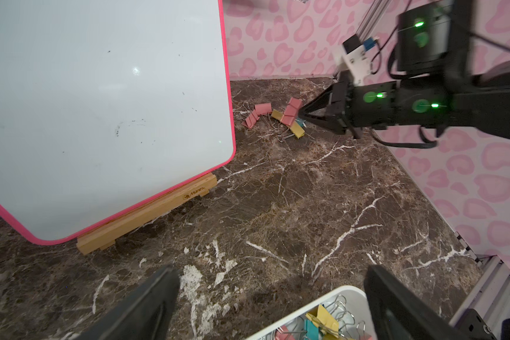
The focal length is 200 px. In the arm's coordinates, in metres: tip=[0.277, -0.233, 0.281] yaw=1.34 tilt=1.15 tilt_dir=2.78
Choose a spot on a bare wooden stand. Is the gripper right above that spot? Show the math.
Bare wooden stand: at (100, 238)
Spot straight below the gripper: (220, 311)
Error right in the image ≈ -0.167 m
Error up in the image ≈ 0.064 m
Image right, in the arm's axes = (cos(yaw), sin(yaw)) = (cos(1.34), sin(1.34)) = (0.229, 0.973)
Image up, in the arm's axes = (-sin(yaw), cos(yaw)) = (-0.973, 0.229)
Move = error right × image right + error up × image up = -0.167 × (0.229, 0.973) + 0.064 × (-0.973, 0.229) = (-0.101, -0.148) m
Target = tip + move = (0.277, -0.233) + (-0.101, -0.148) = (0.176, -0.381) m
Distance to move = √((-0.101)² + (-0.148)²) = 0.179 m
Lined up (within 0.02 m)? 0.179 ≥ 0.02, so no
